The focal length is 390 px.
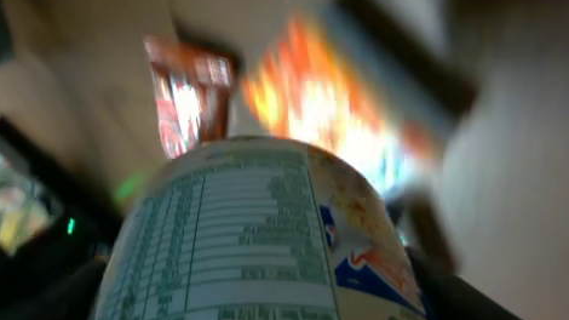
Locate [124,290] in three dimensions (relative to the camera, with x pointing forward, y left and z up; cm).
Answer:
(6.2, 2.6, -2.1)

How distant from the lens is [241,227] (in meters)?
0.064

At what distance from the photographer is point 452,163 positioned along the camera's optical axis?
16.4cm

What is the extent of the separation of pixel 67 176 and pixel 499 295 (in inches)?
16.96

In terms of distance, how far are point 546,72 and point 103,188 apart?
38.0 centimetres

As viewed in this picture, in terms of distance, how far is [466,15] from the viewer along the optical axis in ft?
0.437

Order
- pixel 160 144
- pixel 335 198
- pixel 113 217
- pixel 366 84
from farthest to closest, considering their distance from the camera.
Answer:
pixel 113 217 → pixel 160 144 → pixel 366 84 → pixel 335 198

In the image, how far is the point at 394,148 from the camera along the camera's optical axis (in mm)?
141

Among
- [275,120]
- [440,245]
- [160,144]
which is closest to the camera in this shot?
[275,120]

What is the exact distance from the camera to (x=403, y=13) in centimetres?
14.4

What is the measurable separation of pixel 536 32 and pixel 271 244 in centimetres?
11.5

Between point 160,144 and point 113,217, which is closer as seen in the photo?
point 160,144

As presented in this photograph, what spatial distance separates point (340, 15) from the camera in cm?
15.6

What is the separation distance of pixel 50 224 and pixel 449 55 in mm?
436

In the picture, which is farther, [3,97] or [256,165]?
[3,97]

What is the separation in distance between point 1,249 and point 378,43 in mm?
414

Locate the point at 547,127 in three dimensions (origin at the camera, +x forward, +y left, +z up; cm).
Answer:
(13.9, -8.7, 1.1)

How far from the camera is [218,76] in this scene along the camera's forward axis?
0.198 metres

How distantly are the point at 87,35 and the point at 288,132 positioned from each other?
19.0cm

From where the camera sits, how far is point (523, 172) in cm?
15.1

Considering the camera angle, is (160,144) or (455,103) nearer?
(455,103)

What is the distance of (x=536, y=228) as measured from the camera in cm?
16.0

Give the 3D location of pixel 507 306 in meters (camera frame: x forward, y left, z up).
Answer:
(0.187, -0.098, -0.065)
